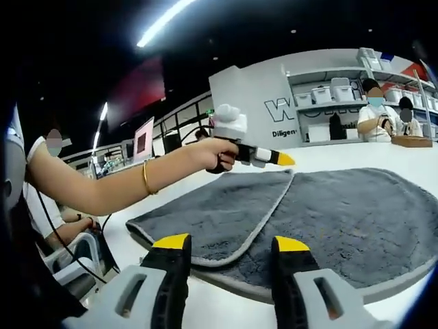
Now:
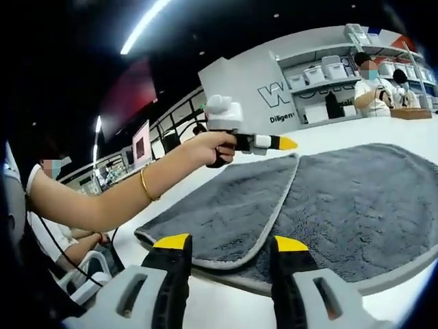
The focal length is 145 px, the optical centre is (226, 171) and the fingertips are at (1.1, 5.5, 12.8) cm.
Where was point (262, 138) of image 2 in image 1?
[263, 151]
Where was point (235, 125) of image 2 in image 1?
[239, 136]
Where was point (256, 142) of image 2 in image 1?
[256, 155]
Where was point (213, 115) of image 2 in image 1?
[220, 123]
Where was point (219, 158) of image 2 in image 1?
[219, 165]
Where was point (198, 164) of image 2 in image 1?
[199, 167]
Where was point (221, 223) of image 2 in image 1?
[211, 225]
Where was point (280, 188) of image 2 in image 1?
[271, 200]
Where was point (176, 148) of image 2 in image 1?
[179, 148]
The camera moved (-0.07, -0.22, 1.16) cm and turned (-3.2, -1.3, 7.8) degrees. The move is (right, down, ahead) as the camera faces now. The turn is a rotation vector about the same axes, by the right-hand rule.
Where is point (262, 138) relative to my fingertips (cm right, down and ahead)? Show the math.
Match in image 1: (263, 151)
Lens distortion: small
Corrected for the turn = (263, 151) rotated by (3.2, 1.3, -7.8) degrees = (263, 137)
Disparity in x = 263 - 262 = 1 px, too small to triangulate
Estimated depth: about 27.0 cm
Right of the camera: about 7.0 cm
Down from the camera: about -6.5 cm
From the fingertips = (right, down, depth) - fingertips = (7.0, -6.5, 27.0) - (1.1, 5.5, 12.8) = (5.9, -12.0, 14.2) cm
Between the fingers? no
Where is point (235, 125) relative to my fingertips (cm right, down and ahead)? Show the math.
Match in image 1: (239, 136)
Lens distortion: small
Corrected for the turn = (239, 136) rotated by (3.2, 1.3, -7.8) degrees = (237, 126)
Disparity in x = 237 - 235 = 2 px, too small to triangulate
Estimated depth: about 26.8 cm
Right of the camera: about 1.6 cm
Down from the camera: about -8.7 cm
From the fingertips = (right, down, depth) - fingertips = (1.6, -8.7, 26.8) - (1.1, 5.5, 12.8) = (0.5, -14.2, 14.0) cm
Between the fingers? no
